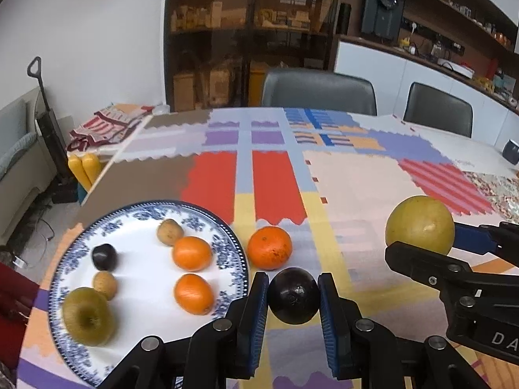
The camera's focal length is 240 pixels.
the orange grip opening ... 4.1cm.
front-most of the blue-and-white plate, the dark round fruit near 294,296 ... The dark round fruit.
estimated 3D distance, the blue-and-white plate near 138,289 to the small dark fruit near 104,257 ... 4.9cm.
